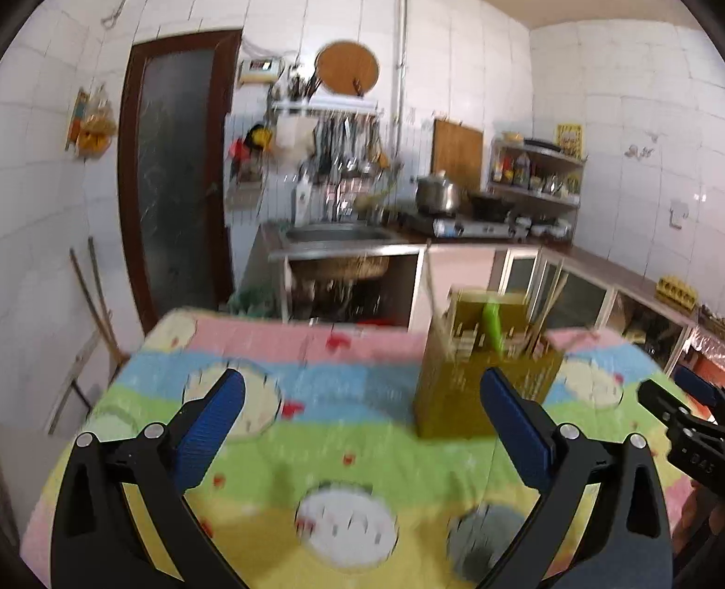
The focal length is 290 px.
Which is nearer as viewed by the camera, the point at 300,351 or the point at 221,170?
the point at 300,351

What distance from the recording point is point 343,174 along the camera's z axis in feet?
4.548

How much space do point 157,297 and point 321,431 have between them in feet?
5.107

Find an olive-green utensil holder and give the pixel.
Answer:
[476,373]

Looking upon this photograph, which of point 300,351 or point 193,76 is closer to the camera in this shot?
point 300,351

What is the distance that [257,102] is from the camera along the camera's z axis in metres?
1.147

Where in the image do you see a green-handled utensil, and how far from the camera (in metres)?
[493,323], 0.304 metres

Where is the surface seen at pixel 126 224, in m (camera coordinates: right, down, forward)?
(-1.269, -0.372, 1.125)

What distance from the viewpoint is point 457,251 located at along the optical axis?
1.328m

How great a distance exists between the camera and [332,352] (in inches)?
17.59

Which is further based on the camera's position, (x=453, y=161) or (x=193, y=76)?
(x=453, y=161)

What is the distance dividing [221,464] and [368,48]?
6.099 feet

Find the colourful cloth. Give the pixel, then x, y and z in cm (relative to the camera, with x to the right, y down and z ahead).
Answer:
(313, 460), at (-5.2, 17.9, 27.1)

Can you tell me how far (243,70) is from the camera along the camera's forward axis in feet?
3.317

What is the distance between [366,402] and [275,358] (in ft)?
0.523

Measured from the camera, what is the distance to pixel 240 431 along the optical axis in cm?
29.0

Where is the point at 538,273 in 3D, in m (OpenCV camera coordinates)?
(1.079, -0.124, 1.526)

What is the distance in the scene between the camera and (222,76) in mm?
1013

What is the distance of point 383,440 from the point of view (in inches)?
11.96

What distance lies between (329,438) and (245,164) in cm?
123.8

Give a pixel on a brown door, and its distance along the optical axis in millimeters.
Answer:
[174,171], 1147 millimeters
